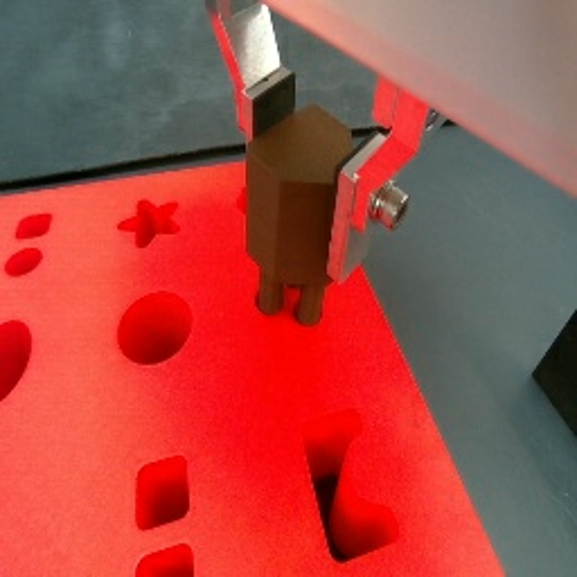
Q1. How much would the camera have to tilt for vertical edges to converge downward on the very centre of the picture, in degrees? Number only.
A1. 45

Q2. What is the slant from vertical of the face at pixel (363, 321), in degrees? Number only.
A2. 88

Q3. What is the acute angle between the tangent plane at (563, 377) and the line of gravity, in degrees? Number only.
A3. 2

